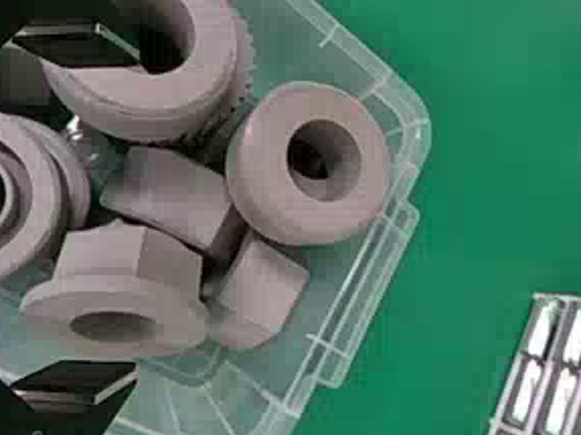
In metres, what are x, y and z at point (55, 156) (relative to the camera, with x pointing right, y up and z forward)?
(-0.151, 0.040, 0.302)

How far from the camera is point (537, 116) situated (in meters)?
0.548

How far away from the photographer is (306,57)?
0.319 m

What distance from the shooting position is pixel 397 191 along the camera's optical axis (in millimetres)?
300

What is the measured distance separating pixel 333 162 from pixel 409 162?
0.179 ft

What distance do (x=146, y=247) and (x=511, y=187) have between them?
0.450 meters

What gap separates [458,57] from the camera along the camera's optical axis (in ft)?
1.682

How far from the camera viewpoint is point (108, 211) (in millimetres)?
335

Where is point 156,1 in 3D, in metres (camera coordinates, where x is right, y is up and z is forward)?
(-0.074, 0.122, 0.254)

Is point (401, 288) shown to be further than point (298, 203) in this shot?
Yes

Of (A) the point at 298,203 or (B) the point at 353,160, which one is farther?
(B) the point at 353,160

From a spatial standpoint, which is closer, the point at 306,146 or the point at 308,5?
the point at 308,5

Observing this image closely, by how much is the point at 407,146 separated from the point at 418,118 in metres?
0.022

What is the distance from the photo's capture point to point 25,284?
1.067 ft

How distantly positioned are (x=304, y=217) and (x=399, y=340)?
0.845ft

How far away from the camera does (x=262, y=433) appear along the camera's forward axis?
25.6cm

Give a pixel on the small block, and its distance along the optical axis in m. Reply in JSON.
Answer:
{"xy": [256, 292], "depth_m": 0.307}

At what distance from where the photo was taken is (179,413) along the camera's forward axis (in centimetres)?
27.6
